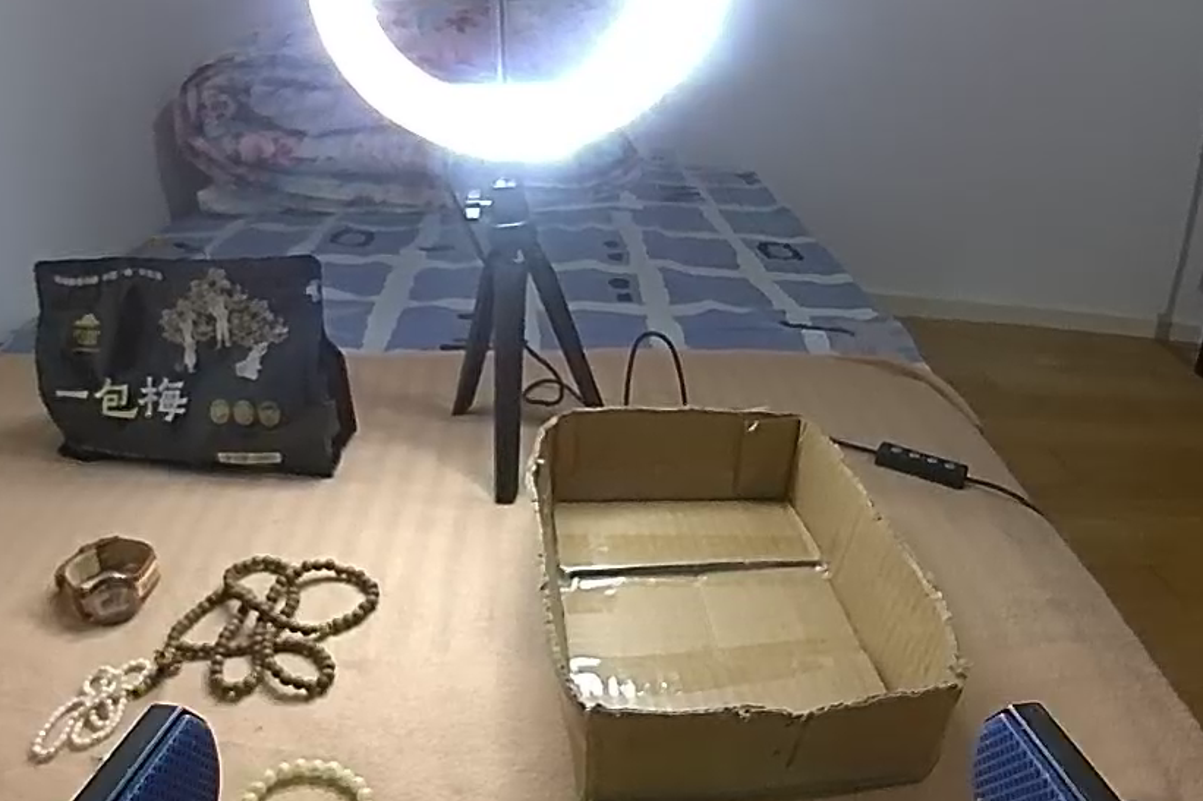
I'd like the distance from the camera to the black printed bag located at (194, 365).
57.0 cm
Planning a pinch grasp on the cardboard box located at (748, 642): how wide is it?
19.1 cm
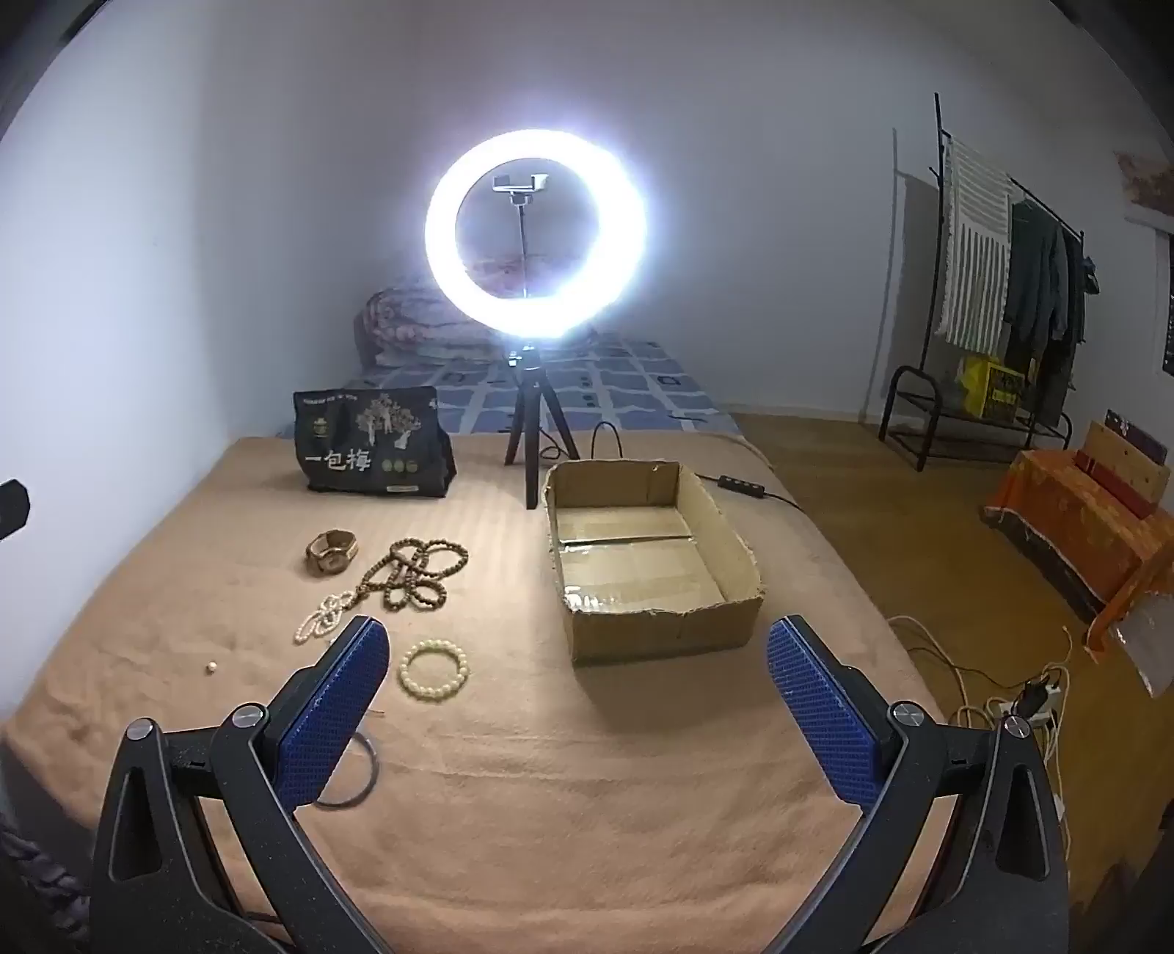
I'd like the distance from the camera to the cardboard box located at (654, 571).
45.4 cm
